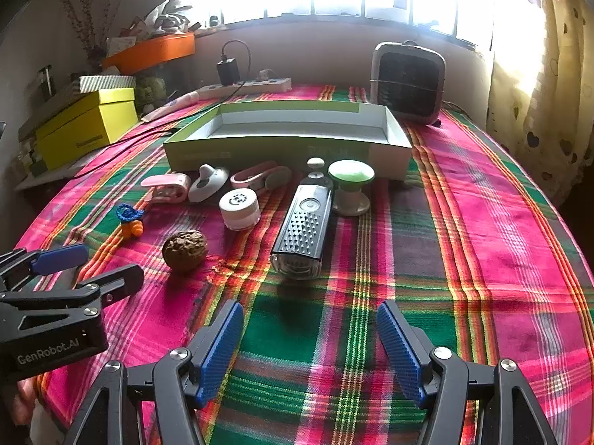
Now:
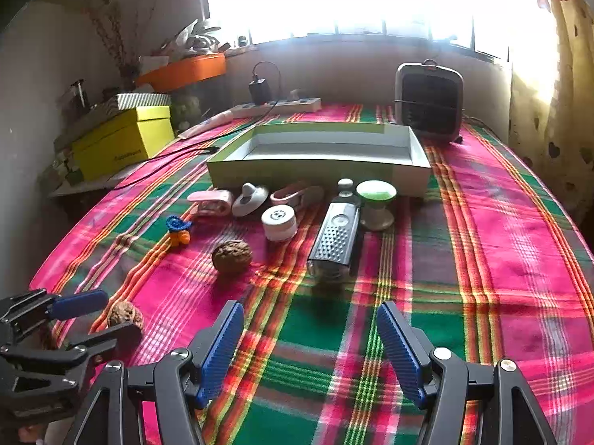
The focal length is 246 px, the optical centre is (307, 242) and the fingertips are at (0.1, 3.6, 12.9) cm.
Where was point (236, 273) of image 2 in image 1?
[190, 270]
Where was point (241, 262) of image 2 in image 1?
[194, 256]
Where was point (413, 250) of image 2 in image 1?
[394, 239]
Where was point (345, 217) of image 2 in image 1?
[316, 201]
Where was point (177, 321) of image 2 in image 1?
[128, 328]
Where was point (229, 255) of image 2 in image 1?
[180, 249]
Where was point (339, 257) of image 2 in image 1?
[308, 249]
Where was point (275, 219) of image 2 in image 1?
[234, 204]
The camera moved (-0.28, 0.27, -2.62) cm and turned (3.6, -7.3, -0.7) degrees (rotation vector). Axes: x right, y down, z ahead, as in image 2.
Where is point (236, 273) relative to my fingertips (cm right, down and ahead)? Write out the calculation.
Same point in image 1: (190, 270)
Lens distortion: too large to triangulate
Depth ≈ 17.7 cm
Right of the camera ≈ -5.3 cm
Down from the camera ≈ 2.3 cm
From the fingertips = (right, down, depth) - fingertips = (-5.3, 2.3, 17.7) - (0.1, 3.6, 12.9) = (-5.4, -1.3, 4.8) cm
Would closing now pinch that exact spot? no
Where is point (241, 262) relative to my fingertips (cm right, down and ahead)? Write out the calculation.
Same point in image 1: (194, 256)
Lens distortion: too large to triangulate
Depth ≈ 16.6 cm
Right of the camera ≈ -4.6 cm
Down from the camera ≈ 1.3 cm
From the fingertips = (right, down, depth) - fingertips = (-4.6, 1.3, 16.6) - (0.1, 3.6, 12.9) = (-4.7, -2.3, 3.7) cm
Would closing now pinch that exact spot? no
